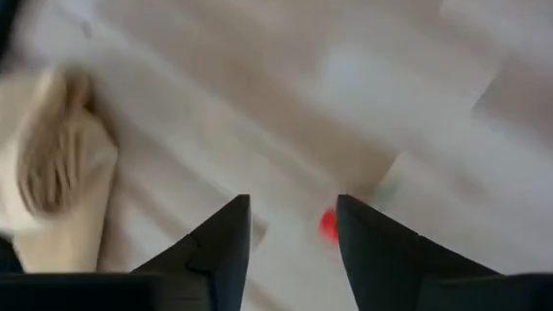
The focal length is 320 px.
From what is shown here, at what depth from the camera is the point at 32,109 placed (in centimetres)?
23.0

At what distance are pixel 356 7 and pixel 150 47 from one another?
0.525 feet

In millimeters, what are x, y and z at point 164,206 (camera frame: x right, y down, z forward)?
(-90, 41, 253)

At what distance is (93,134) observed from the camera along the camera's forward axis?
0.25m

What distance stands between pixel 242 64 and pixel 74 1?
0.18m

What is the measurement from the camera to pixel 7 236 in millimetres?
299

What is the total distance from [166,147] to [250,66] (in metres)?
0.09

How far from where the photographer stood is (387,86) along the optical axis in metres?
0.19

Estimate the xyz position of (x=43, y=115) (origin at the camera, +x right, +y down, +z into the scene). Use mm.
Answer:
(-174, -30, 230)

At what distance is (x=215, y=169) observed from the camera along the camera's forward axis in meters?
0.24

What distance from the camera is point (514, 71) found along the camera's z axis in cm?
17.2

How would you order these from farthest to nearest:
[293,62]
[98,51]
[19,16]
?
[19,16] > [98,51] > [293,62]

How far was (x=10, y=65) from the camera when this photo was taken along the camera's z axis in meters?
0.31

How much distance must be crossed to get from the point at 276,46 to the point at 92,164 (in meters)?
0.17

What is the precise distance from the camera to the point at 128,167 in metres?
0.26

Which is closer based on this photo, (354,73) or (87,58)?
(354,73)

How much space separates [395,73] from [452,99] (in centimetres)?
3.6

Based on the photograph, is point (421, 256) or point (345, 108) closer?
point (421, 256)

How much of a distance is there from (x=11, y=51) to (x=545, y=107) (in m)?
0.43

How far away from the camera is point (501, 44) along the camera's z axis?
0.17m

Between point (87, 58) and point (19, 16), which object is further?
point (19, 16)

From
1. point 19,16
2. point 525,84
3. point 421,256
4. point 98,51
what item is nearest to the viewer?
point 421,256

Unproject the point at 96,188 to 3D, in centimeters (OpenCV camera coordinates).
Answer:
(-14.9, 2.7, 25.7)
